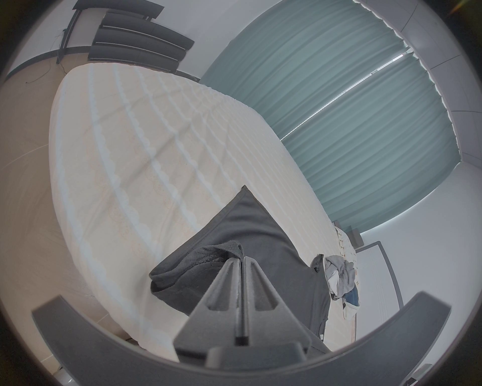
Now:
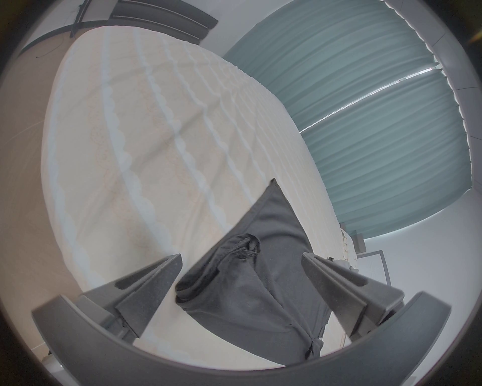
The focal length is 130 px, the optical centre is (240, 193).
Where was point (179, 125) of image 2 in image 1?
[155, 151]
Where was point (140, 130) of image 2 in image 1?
[125, 158]
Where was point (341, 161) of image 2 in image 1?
[324, 161]
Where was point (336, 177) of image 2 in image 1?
[322, 177]
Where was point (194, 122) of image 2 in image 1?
[168, 146]
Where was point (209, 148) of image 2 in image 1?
[181, 166]
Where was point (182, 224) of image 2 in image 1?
[159, 224]
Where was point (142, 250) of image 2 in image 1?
[129, 243]
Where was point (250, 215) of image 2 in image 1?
[219, 217]
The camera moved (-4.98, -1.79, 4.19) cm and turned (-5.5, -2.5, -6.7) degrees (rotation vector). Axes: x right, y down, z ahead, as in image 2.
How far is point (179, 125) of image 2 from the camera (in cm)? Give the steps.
Match in image 1: (155, 151)
Lens distortion: too large to triangulate
Depth by eye ≈ 16.5 cm
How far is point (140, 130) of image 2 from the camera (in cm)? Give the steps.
Match in image 1: (125, 158)
Lens distortion: too large to triangulate
Depth by eye ≈ 12.1 cm
